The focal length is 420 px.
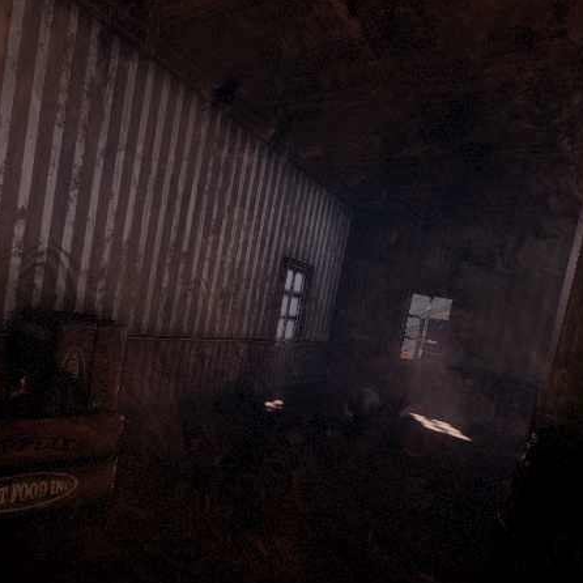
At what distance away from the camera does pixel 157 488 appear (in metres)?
2.90

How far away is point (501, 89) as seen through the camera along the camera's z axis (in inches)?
181

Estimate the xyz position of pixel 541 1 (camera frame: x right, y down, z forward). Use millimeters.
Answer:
(1749, -2037, 3438)

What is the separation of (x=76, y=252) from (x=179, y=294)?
4.94ft

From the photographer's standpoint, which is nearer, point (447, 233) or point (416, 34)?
point (416, 34)

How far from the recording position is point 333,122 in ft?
19.0

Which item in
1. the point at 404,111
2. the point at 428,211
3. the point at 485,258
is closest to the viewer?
the point at 404,111

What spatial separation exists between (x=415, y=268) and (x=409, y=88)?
14.3 feet

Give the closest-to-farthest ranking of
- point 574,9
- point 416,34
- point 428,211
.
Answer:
point 574,9, point 416,34, point 428,211

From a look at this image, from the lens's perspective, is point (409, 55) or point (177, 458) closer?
point (177, 458)

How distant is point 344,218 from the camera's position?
909 cm

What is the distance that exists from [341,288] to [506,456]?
453 cm

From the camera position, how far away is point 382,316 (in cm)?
880

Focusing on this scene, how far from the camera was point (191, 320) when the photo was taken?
5.42 metres

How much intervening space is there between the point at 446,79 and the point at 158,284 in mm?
3662

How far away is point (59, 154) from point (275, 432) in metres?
3.65

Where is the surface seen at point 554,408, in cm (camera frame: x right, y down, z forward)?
(180, 83, 306)

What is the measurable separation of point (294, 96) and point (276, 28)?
1211 mm

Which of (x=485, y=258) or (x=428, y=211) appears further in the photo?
(x=428, y=211)

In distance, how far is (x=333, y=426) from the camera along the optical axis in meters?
5.61

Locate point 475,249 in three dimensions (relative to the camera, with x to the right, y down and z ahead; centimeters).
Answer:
(327, -72, 817)

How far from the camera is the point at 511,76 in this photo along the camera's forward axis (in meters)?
4.36

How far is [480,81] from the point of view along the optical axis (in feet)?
14.8
